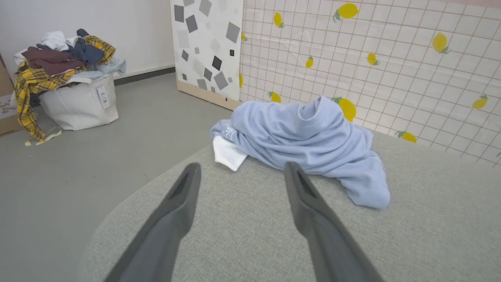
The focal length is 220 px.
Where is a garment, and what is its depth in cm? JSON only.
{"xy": [305, 135], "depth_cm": 28.5}
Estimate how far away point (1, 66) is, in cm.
94.5
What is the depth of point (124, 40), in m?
1.576
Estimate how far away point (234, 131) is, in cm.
36.5
